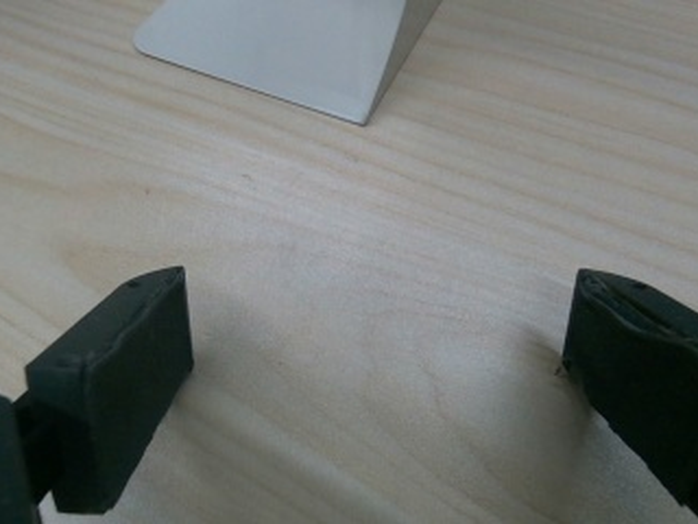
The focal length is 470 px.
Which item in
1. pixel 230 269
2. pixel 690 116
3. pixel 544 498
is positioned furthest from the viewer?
pixel 690 116

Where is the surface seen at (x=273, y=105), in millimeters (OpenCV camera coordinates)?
(-22, -46, 140)

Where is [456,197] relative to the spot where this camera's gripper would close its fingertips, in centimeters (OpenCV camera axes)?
(2.3, -2.6, 1.3)

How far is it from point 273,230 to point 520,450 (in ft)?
0.243

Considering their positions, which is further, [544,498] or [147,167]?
[147,167]

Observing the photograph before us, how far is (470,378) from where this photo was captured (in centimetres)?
10.2

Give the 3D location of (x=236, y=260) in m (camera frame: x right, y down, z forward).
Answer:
(-0.027, 0.000, 0.114)

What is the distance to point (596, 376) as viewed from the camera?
0.275 feet

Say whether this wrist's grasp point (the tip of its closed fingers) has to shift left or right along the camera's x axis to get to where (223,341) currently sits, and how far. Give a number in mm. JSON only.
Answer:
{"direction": "left", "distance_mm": 33}

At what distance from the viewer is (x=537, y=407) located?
0.328ft

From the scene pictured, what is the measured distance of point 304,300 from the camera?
4.32 inches

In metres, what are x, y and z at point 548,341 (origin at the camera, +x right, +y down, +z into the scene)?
(0.045, 0.018, 0.107)

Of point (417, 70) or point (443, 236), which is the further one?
point (417, 70)

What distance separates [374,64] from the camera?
5.70 inches

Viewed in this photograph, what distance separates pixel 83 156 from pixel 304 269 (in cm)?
7.2

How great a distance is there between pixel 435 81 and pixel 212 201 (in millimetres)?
78

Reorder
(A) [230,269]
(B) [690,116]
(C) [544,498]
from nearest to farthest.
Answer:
1. (C) [544,498]
2. (A) [230,269]
3. (B) [690,116]

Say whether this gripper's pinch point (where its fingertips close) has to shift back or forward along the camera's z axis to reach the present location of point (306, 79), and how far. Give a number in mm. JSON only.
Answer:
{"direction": "forward", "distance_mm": 31}

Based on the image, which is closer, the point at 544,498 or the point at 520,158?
the point at 544,498

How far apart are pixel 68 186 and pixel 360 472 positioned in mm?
104

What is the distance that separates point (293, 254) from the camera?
0.116 metres

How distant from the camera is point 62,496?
0.194ft

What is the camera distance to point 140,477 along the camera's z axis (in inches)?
3.56

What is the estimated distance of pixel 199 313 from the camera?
4.23 inches

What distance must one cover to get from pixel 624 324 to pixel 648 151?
0.277 ft

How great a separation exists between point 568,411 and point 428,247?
1.85 inches

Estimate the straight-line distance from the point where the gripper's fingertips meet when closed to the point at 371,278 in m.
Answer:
0.005
